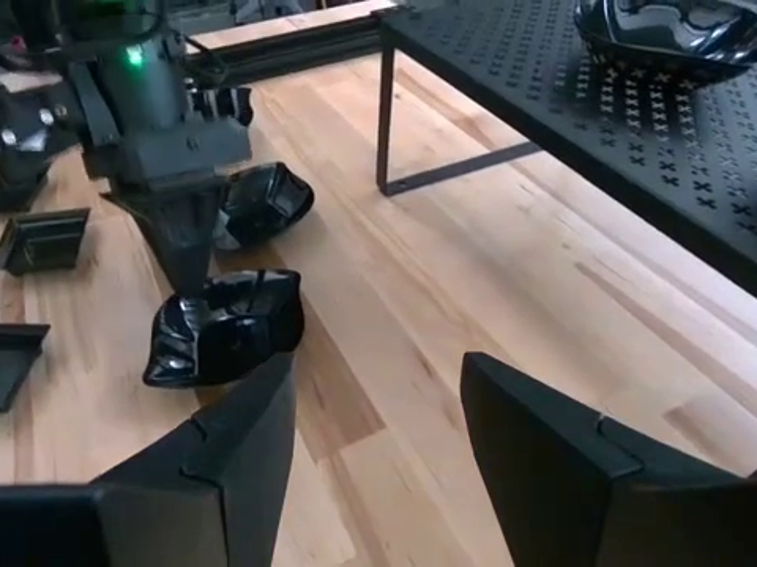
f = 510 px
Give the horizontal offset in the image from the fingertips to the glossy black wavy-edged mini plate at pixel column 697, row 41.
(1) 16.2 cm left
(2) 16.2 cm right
2

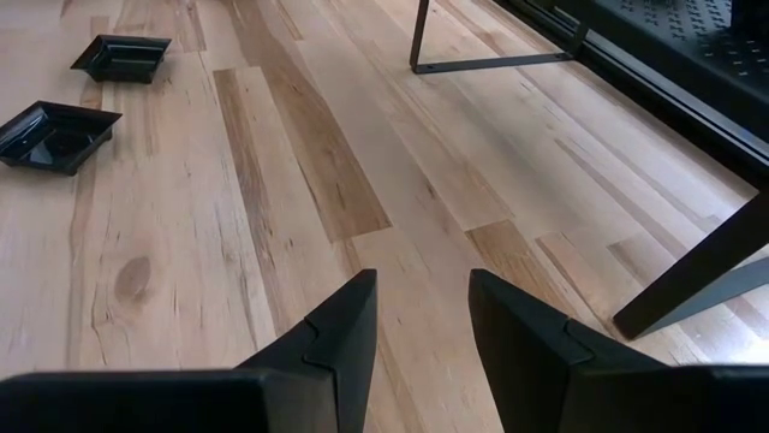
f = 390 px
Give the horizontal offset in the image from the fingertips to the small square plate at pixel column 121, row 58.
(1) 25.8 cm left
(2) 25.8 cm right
1

